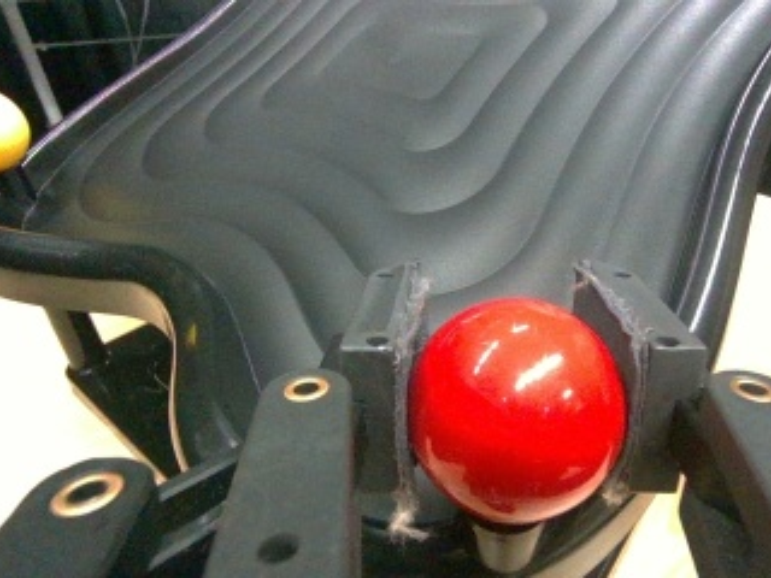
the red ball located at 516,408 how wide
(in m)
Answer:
0.033 m
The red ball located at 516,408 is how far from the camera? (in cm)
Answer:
7.5 cm
